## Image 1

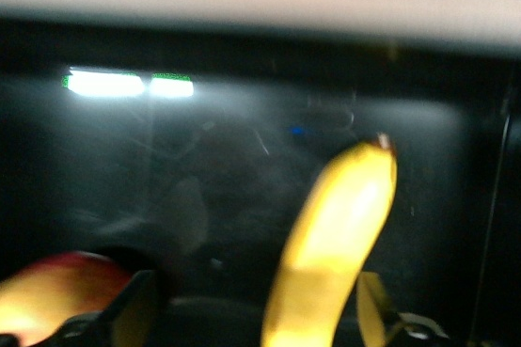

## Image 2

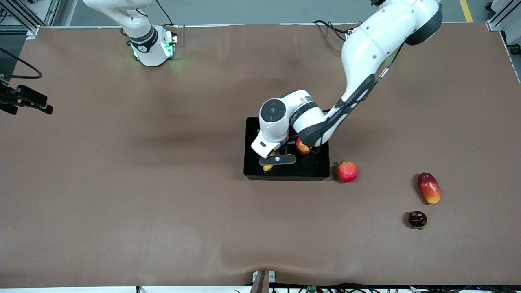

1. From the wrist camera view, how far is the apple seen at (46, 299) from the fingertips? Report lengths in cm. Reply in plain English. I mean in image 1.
approx 9.3 centimetres
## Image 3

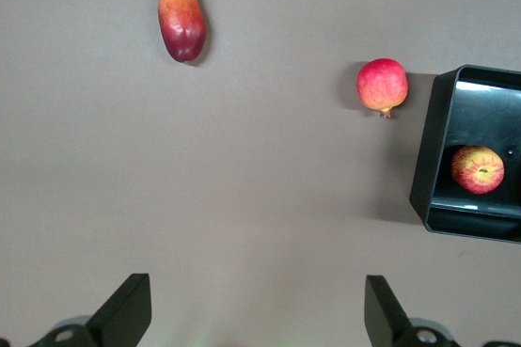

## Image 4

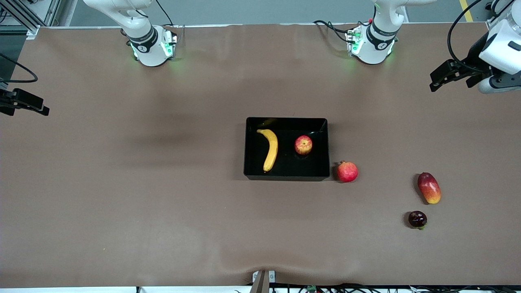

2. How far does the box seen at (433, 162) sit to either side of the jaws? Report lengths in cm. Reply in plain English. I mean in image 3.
23.3 centimetres to the right or so.
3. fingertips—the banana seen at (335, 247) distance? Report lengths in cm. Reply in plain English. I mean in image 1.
4.1 centimetres, roughly.
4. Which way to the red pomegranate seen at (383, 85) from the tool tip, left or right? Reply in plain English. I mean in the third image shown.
My answer: right.
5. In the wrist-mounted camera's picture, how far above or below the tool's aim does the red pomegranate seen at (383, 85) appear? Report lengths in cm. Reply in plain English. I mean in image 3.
Roughly 13.1 centimetres up.
